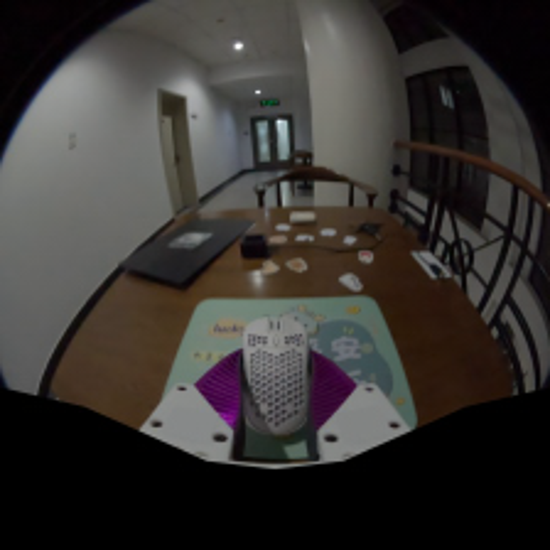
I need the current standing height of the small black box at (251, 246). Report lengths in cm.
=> about 3.0 cm
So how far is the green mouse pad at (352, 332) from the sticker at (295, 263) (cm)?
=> about 18.4 cm
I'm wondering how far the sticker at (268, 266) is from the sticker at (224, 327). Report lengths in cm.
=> about 16.0 cm
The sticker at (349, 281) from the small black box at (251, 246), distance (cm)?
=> about 19.5 cm
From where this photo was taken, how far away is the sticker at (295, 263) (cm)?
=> about 40.1 cm
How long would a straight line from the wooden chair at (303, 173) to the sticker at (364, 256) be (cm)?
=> about 102.4 cm
